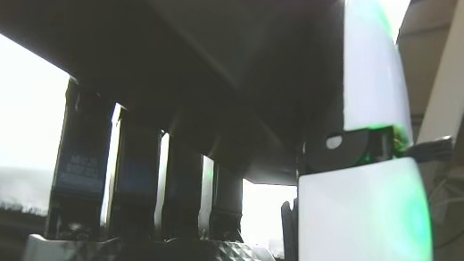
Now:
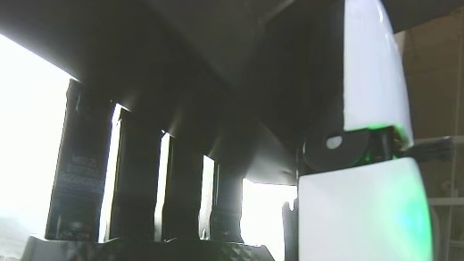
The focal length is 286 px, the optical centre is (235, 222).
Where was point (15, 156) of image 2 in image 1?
[47, 106]
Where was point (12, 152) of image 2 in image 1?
[43, 101]
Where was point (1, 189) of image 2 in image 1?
[34, 140]
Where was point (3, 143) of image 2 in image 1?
[34, 91]
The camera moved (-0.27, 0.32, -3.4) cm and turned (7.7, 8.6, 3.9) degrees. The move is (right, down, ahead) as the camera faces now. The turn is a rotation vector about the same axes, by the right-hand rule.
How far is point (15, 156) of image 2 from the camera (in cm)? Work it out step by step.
Match in image 1: (47, 106)
Lens distortion: too large to triangulate
Estimated depth ≈ 30.2 cm
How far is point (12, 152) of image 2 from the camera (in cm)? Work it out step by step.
Match in image 1: (43, 101)
Lens distortion: too large to triangulate
Estimated depth ≈ 29.9 cm
